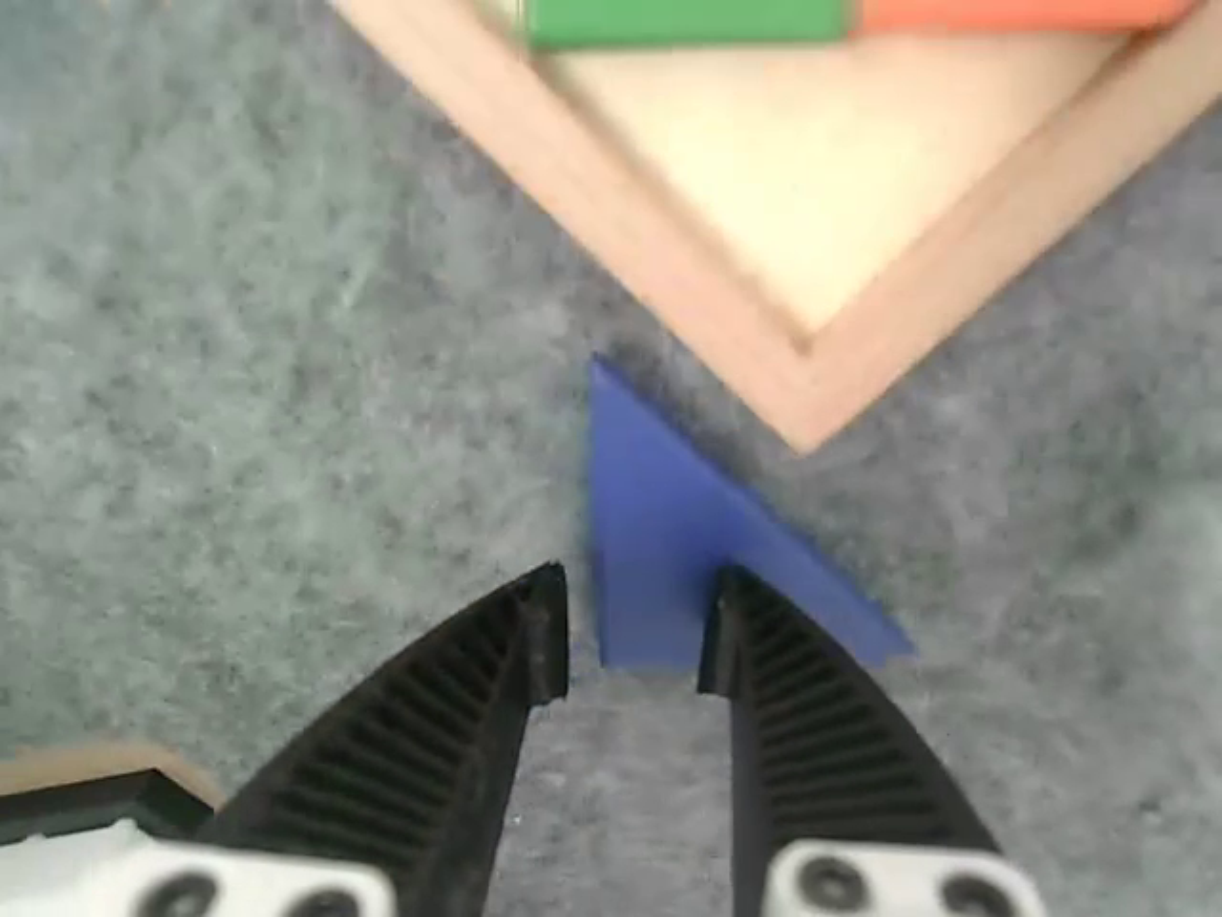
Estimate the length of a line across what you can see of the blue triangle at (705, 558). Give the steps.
Physical span ~ 3.6 cm
Endpoints: (609, 666), (758, 499)
Span in pixels = sqrt((758 - 609)**2 + (666 - 499)**2) = 224 px
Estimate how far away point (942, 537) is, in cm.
13.1
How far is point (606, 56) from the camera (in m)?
0.105
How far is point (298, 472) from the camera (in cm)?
12.6
